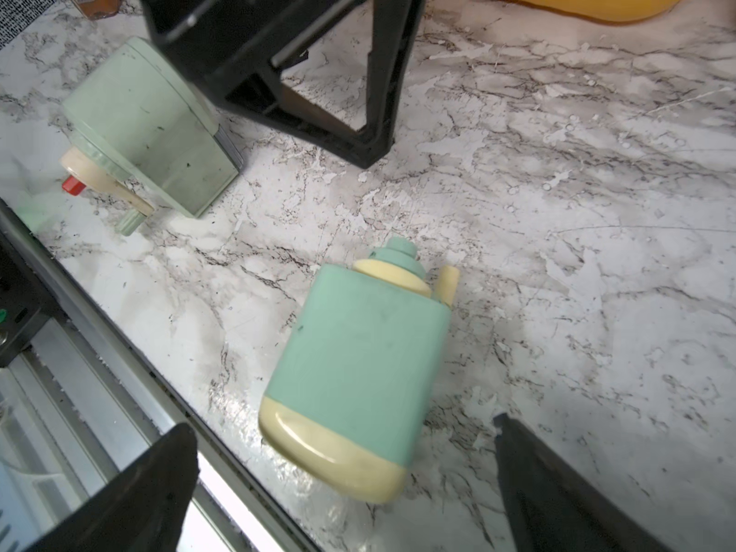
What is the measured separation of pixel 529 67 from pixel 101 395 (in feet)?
1.237

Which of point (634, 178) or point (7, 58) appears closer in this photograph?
point (634, 178)

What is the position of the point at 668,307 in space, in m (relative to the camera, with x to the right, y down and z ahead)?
(0.159, 0.015, 0.178)

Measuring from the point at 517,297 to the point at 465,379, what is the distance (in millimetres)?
54

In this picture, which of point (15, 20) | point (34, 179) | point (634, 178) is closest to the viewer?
point (634, 178)

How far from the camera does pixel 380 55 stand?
9.0 cm

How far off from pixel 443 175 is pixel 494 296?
0.086 meters

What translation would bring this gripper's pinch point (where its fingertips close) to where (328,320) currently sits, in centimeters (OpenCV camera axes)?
(-0.8, -3.3, 1.7)

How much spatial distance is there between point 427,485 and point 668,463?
0.360 feet

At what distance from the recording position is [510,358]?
0.177m

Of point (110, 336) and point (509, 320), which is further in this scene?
point (110, 336)

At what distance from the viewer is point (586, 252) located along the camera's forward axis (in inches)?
7.55

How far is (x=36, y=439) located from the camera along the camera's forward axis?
18.8cm

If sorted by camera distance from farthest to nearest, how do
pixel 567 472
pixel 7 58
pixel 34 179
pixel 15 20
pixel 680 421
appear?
pixel 15 20 → pixel 7 58 → pixel 34 179 → pixel 680 421 → pixel 567 472

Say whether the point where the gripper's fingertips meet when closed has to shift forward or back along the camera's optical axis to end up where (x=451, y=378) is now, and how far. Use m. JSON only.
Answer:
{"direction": "forward", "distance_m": 0.080}

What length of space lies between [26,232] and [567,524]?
40.1cm

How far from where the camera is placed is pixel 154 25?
0.061 metres

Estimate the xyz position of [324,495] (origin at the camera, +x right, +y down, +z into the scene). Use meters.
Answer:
(-0.023, 0.107, 0.163)

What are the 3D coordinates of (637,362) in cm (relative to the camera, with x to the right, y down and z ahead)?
(13.7, 4.1, 17.1)

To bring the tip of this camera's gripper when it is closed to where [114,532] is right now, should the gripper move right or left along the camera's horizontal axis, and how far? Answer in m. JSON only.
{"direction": "left", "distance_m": 0.046}

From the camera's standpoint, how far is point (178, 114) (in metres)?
0.175

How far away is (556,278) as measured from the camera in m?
0.189

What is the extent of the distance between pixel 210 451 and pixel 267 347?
62mm

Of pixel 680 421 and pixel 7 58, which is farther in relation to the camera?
pixel 7 58

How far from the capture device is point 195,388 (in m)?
0.188

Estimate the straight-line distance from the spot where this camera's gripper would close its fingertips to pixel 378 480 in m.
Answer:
0.015

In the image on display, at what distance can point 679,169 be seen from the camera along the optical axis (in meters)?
0.202
